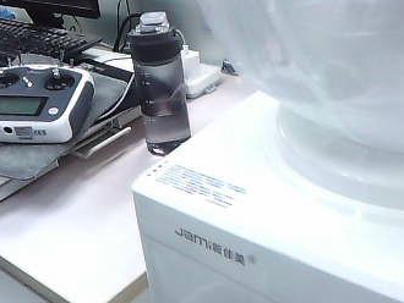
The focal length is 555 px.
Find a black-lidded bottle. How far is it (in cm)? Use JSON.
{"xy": [158, 90], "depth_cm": 78.8}
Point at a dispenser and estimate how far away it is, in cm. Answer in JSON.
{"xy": [315, 297], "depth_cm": 32.3}
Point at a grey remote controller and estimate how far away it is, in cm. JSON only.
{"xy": [23, 104], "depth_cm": 78.8}
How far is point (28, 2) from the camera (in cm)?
109.1
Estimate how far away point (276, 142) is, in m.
0.417
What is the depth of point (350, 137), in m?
0.338
